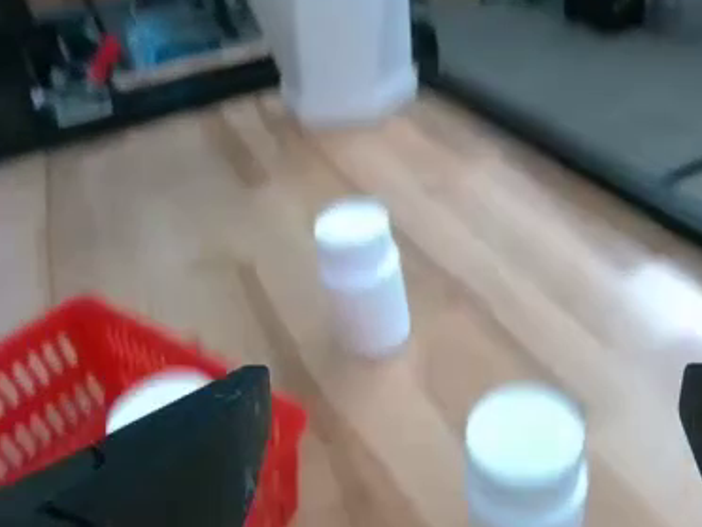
Q1. Suppose the bottle at (527, 469) gets nudged to the left in the picture; would it end up more centred?
A1. yes

Q2. Which way must the camera pan, right or left, for the bottle at (527, 469) to arrive at the middle of the frame?
A2. right

